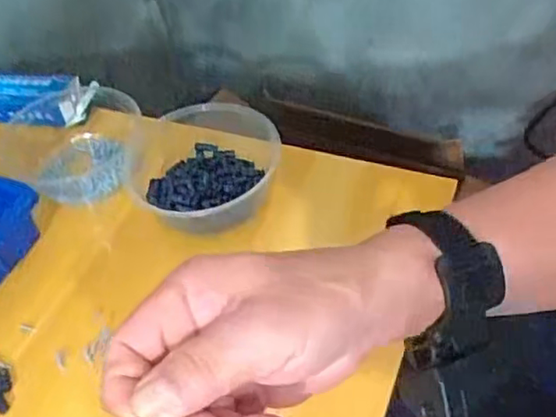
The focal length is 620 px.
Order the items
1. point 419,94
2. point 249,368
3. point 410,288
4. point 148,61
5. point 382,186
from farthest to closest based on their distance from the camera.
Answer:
point 148,61 > point 419,94 > point 382,186 > point 410,288 > point 249,368

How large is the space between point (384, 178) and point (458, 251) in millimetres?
306

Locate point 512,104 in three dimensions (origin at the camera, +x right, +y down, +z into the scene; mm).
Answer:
(345, -152, 893)

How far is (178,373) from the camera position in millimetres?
246

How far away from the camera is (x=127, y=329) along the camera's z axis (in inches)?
10.27

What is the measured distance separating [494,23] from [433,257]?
0.550 m

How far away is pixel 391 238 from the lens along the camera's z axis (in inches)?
11.74

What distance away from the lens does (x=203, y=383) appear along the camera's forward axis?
0.793ft

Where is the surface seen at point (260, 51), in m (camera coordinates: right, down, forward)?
(-0.024, -0.225, 0.899)

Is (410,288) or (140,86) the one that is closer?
(410,288)

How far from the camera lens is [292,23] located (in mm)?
812

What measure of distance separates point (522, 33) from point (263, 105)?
1.385 ft

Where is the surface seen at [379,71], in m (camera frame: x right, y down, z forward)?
(0.143, -0.193, 0.867)

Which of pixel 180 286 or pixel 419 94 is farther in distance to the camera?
pixel 419 94

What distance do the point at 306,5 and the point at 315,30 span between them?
5.0cm

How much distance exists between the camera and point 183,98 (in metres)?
1.062

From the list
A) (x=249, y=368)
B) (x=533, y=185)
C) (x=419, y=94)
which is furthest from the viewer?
(x=419, y=94)

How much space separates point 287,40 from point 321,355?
667mm

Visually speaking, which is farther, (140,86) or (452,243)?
(140,86)

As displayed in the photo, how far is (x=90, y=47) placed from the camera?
0.994m

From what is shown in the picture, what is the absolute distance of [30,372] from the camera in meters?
0.500

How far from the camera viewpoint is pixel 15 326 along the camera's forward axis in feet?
1.728
